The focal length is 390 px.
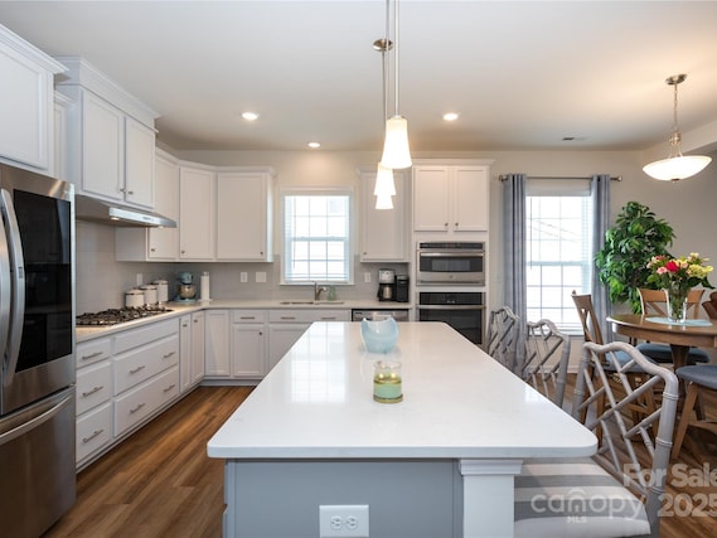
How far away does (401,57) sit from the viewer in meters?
2.53

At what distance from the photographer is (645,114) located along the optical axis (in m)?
3.52

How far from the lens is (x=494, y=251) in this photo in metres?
4.65

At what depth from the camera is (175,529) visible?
1.87 metres

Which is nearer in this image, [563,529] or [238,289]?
[563,529]

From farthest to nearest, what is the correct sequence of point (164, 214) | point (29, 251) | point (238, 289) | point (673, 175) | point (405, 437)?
point (238, 289) > point (164, 214) > point (673, 175) > point (29, 251) > point (405, 437)

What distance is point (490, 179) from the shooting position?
15.2ft

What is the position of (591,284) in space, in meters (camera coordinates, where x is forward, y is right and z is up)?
(4.63, 2.70, -0.18)

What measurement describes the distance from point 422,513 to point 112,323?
2.43 metres

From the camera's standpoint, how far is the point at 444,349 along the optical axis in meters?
2.00

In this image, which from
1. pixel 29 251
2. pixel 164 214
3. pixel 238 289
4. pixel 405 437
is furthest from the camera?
pixel 238 289

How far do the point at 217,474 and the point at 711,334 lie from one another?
3136 millimetres

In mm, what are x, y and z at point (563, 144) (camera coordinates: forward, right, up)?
(4378, 2257, 1373)

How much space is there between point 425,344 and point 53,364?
1796 mm

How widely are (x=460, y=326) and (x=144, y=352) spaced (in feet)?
9.55

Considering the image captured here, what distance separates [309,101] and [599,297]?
3.85 metres

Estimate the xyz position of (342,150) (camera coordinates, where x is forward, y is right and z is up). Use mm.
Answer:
(4599, -195, 1386)

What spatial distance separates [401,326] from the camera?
9.19 feet

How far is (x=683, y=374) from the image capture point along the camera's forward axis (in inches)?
104

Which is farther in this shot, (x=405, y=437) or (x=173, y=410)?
(x=173, y=410)

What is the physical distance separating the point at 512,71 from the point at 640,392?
7.57 feet

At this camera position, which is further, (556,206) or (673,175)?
(556,206)

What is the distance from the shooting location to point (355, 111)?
3.41 m
